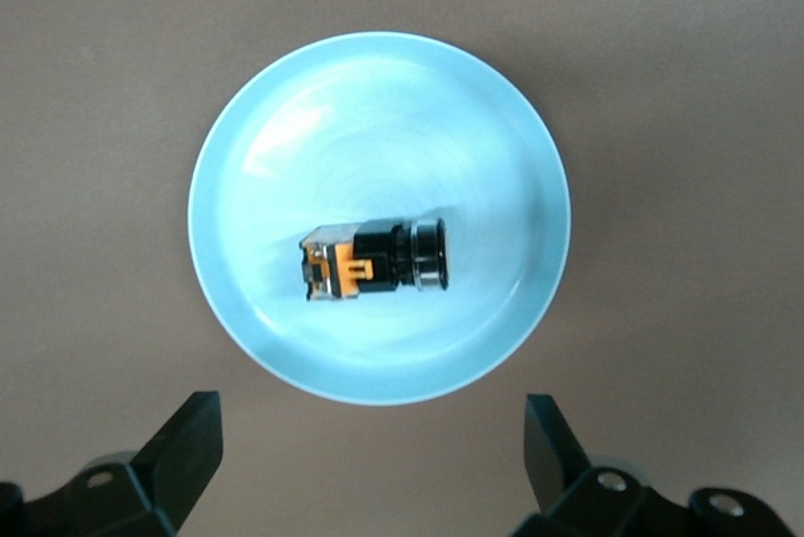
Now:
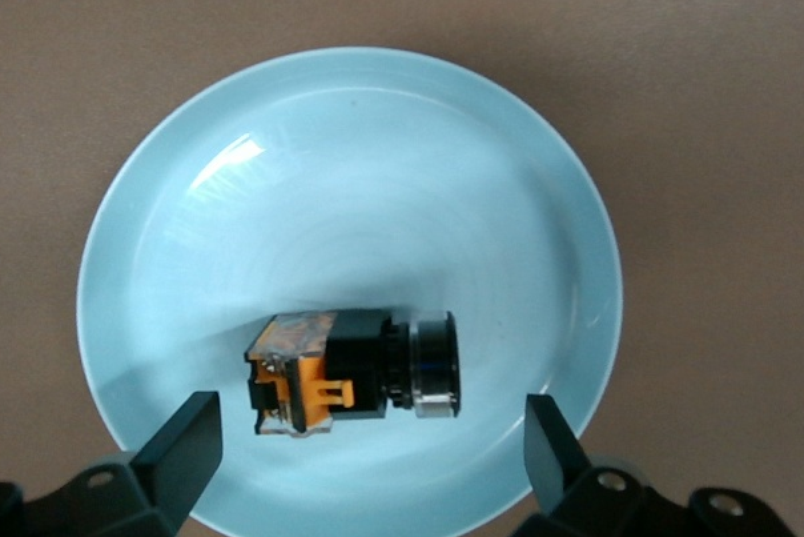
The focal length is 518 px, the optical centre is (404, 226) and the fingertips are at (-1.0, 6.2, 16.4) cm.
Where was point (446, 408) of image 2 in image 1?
[437, 283]
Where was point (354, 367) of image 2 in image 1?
[373, 253]
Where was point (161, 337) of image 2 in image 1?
[242, 240]
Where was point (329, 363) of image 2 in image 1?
[356, 249]
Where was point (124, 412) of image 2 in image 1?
[217, 285]
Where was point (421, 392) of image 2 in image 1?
[419, 272]
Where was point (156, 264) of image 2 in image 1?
[238, 190]
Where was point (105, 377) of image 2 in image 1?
[206, 262]
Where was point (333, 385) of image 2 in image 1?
[358, 264]
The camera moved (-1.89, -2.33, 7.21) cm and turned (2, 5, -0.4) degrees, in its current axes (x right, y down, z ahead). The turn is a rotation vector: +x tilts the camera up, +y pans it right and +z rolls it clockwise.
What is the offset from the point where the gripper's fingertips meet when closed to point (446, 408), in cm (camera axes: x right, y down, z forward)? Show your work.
Match in image 1: (437, 283)
Lens distortion: small
Without the rotation = (437, 283) rotated by (-2, -5, 0.4) degrees = (391, 301)
Shift in y = 301 − 408 = -107 px
Pixels from centre = 301 − 226 = 75 px
Depth = (focal length × move down − pixels from centre × move ahead) / shift = (518 × (-2.33) − 75 × 7.21) / (-107) = (-1206.94 − 540.75) / (-107) = -1747.69 / (-107) = 16.3 cm
Right of the camera = (x − centre x) × depth / focal length = (446 − 404) × 16.3 / 518 = 1.3 cm
Down from the camera = (y − centre y) × depth / focal length = (408 − 226) × 16.3 / 518 = 5.7 cm
Offset = (right, down, depth) − fingertips = (1.3, 5.7, 16.3) − (-1.0, 6.2, 16.4) = (2.3, -0.5, -0.1) cm
Would closing now pinch that exact spot? maybe
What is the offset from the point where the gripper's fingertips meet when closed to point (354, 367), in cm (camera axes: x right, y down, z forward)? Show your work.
Match in image 1: (373, 253)
Lens distortion: small
Without the rotation = (373, 253) rotated by (-2, -5, 0.4) degrees = (327, 271)
Shift in y = 271 − 367 = -96 px
Pixels from centre = 271 − 226 = 45 px
Depth = (focal length × move down − pixels from centre × move ahead) / shift = (518 × (-2.33) − 45 × 7.21) / (-96) = (-1206.94 − 324.45) / (-96) = -1531.39 / (-96) = 16.0 cm
Right of the camera = (x − centre x) × depth / focal length = (354 − 404) × 16.0 / 518 = -1.5 cm
Down from the camera = (y − centre y) × depth / focal length = (367 − 226) × 16.0 / 518 = 4.4 cm
Offset = (right, down, depth) − fingertips = (-1.5, 4.4, 16.0) − (-1.0, 6.2, 16.4) = (-0.5, -1.8, -0.4) cm
Would closing now pinch that exact spot? no
